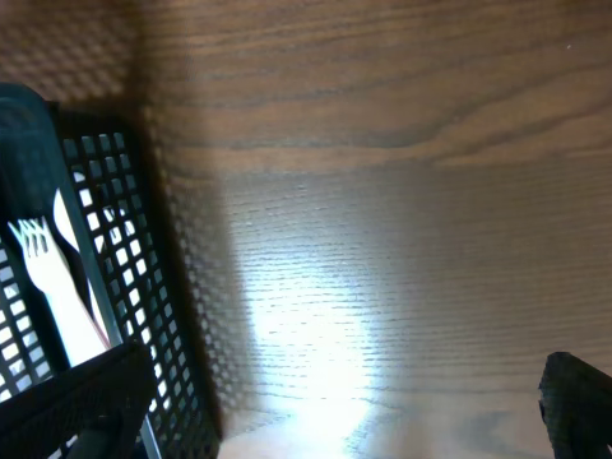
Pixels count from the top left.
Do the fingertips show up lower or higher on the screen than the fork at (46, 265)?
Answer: lower
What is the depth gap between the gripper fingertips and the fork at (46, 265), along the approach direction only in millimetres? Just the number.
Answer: 164
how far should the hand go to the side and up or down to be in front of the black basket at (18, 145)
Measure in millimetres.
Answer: left 211, up 9
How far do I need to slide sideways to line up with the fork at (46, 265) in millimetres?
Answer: left 199
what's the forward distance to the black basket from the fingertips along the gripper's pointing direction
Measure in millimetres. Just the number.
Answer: 189
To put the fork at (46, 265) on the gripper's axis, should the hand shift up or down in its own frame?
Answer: down
